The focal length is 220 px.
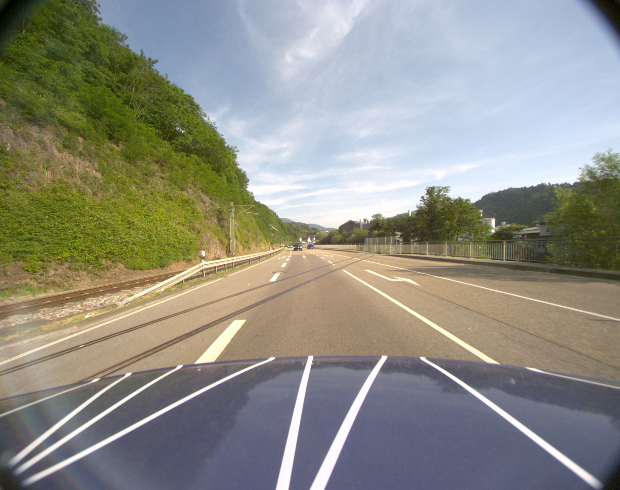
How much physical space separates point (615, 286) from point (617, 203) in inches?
216

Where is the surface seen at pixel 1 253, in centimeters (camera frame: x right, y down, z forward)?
(-1290, 24, 906)

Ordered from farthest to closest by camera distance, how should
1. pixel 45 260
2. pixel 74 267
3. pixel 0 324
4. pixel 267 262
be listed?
pixel 267 262 → pixel 74 267 → pixel 45 260 → pixel 0 324

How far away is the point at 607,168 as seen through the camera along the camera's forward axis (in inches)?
308

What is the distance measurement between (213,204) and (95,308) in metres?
27.9

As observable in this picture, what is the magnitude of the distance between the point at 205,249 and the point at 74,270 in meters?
13.4

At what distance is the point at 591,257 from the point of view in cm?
865

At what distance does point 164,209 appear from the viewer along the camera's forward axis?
71.1 feet

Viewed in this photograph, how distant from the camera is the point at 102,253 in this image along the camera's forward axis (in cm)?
1238

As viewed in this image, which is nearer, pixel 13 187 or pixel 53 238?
pixel 53 238

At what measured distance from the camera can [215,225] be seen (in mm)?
31031

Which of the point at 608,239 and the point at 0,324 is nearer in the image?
the point at 0,324

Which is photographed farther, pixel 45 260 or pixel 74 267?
pixel 74 267

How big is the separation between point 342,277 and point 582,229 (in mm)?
11565

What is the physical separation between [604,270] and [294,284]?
11.8 meters

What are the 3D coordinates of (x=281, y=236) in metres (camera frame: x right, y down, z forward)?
(-9.34, -3.36, 69.19)

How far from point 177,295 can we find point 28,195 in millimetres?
12960

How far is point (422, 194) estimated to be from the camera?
66869 mm

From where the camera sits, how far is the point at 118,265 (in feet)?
43.8

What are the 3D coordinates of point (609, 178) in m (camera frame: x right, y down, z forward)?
(11.53, -2.65, 8.42)

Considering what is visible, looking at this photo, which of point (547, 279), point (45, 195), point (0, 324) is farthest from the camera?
point (45, 195)

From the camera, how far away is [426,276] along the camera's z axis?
945 cm

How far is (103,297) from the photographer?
8.09m
